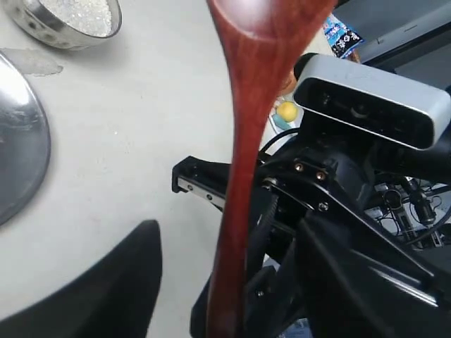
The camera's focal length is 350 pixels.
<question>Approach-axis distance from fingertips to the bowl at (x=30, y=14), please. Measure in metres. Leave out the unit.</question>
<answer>0.265</answer>
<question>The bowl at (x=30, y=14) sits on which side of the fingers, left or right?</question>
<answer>left</answer>
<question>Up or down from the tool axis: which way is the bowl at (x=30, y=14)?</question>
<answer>up</answer>
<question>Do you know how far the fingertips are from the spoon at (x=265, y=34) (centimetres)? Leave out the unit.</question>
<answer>7.0</answer>
